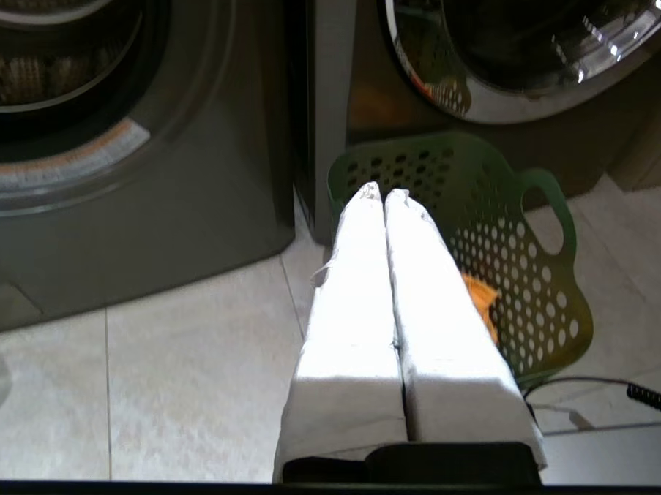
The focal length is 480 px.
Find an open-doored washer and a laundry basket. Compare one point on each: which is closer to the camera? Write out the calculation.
Open-doored washer: pixel (90, 187), depth ≈ 66.0 cm
Laundry basket: pixel (508, 261), depth ≈ 72.9 cm
Depths: 66.0 < 72.9
Closer: open-doored washer
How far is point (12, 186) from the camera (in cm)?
63.5
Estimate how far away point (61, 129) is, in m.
0.619
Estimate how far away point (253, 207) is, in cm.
82.3
